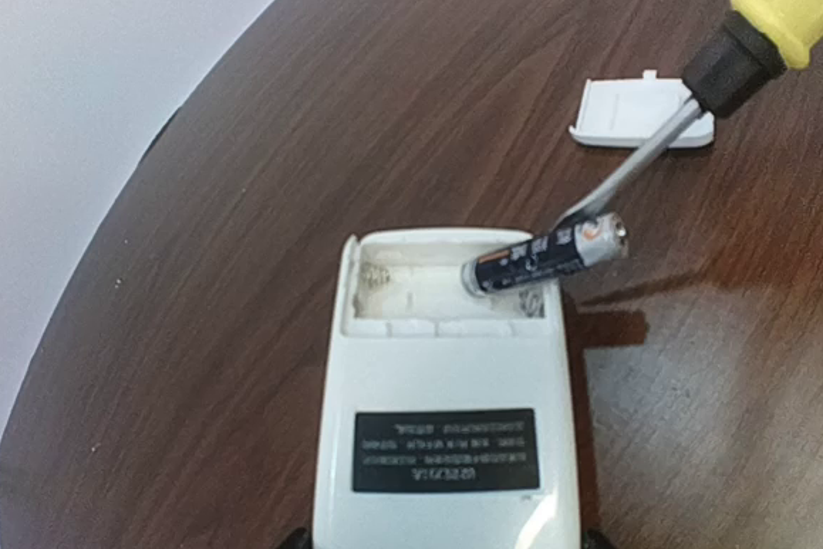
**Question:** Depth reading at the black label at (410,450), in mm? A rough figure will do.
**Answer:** 92

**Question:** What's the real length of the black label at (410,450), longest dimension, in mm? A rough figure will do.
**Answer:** 36

